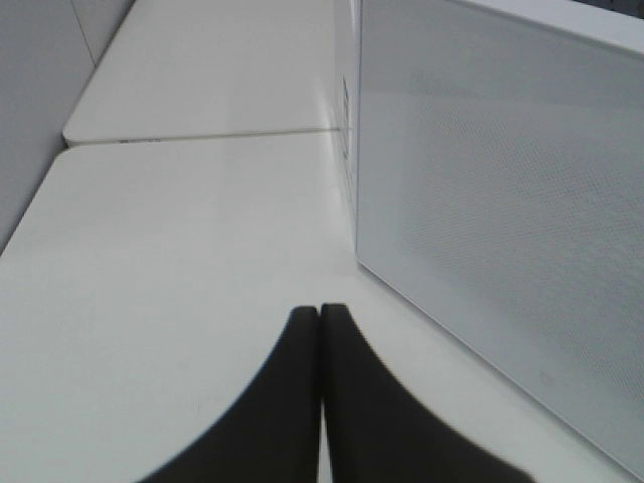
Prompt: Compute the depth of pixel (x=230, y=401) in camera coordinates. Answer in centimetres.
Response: 36.1 centimetres.

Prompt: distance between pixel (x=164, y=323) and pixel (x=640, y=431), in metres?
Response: 0.338 metres.

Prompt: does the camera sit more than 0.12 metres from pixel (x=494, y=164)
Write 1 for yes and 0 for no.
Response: 1

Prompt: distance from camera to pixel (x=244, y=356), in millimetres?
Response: 388 millimetres.

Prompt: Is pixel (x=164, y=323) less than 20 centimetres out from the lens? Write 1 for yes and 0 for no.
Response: 0

